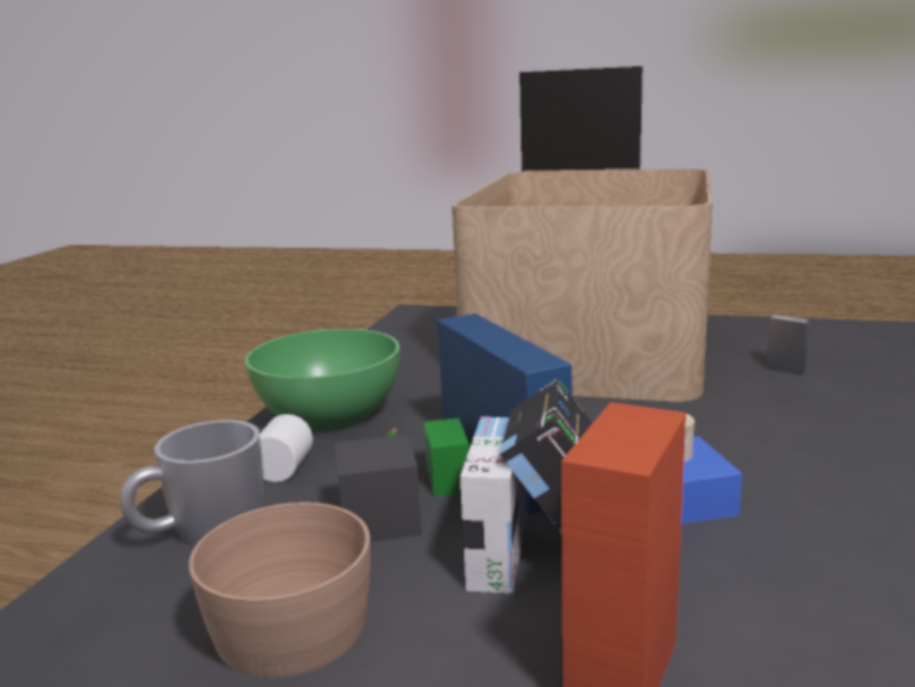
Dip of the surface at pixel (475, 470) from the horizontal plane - 1°
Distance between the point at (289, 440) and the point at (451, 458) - 139 millimeters
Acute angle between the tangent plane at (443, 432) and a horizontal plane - 0°
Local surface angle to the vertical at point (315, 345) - 9°
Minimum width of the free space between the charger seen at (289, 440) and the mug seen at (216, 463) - 35 millimeters
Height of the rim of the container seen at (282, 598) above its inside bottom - 54 millimeters
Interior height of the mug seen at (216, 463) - 68 millimeters
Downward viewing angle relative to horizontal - 18°
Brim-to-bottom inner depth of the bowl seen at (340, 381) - 62 millimeters
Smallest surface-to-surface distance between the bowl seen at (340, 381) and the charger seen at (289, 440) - 12 millimeters
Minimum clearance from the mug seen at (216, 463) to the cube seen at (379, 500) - 54 millimeters
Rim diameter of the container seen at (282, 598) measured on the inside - 100 millimeters
